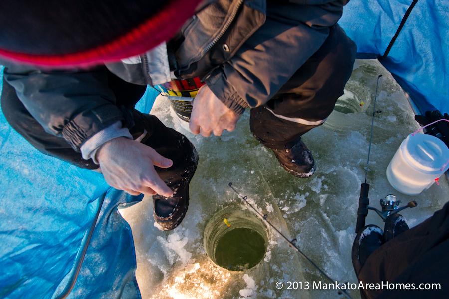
The length of the jacket sleeve cuff seen at [92, 126] is about 5.6 in.
Comparing the black snow boot seen at [171, 174] and the jacket sleeve cuff seen at [92, 126], the smaller distance from the camera belongs to the jacket sleeve cuff.
The true length of the black snow boot seen at [171, 174], not its pixel size, is 15.9 in.
In real life, the fishing rod seen at [364, 185] is about 21.9 in long.
